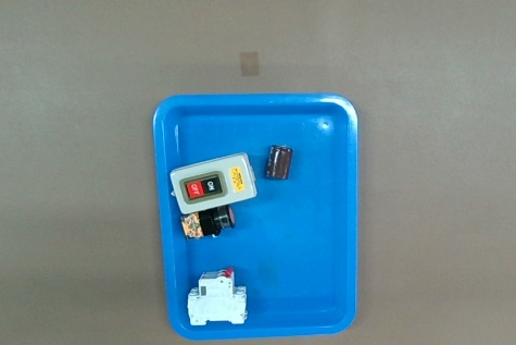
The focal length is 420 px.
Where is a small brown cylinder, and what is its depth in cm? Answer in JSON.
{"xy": [280, 156], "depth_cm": 55.5}
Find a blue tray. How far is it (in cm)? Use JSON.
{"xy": [290, 248], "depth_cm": 60.6}
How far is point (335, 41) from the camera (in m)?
0.553
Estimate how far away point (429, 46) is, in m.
0.563
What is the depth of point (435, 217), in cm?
61.2
